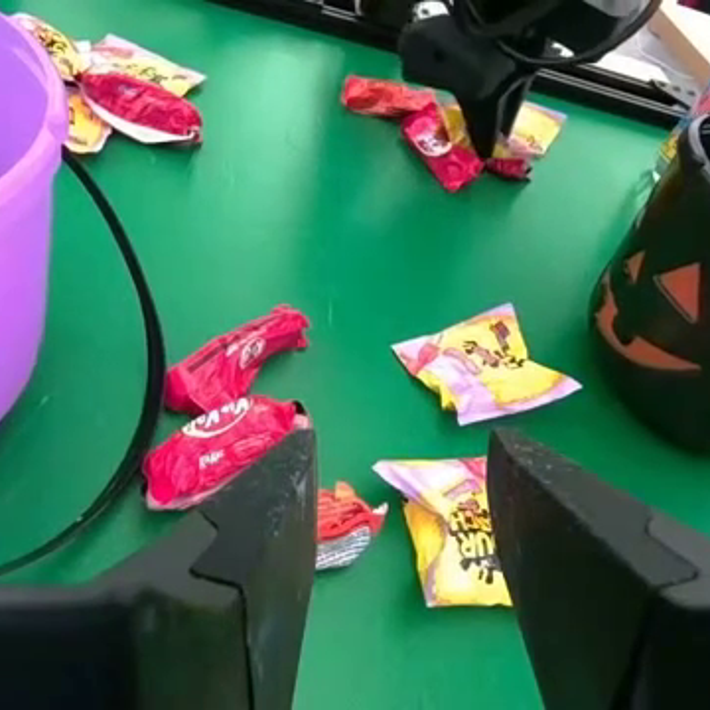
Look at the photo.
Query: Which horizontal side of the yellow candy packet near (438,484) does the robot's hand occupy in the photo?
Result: Left.
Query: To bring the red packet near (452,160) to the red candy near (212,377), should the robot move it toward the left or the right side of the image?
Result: Left.
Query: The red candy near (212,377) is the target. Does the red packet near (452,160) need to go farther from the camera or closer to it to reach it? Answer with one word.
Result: Closer.
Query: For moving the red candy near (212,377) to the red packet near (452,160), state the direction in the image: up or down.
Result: Up.
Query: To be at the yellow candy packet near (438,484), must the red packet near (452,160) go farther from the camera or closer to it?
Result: Closer.
